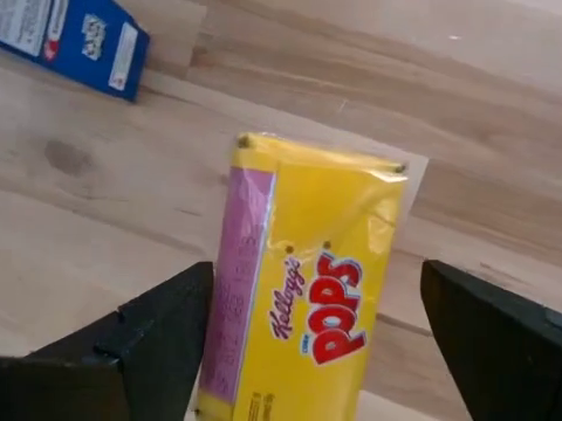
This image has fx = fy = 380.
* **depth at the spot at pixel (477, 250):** 7.8 inches
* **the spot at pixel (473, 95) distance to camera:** 7.7 inches
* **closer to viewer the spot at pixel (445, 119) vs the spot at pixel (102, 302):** The spot at pixel (445, 119)
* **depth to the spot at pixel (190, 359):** 3.5 inches
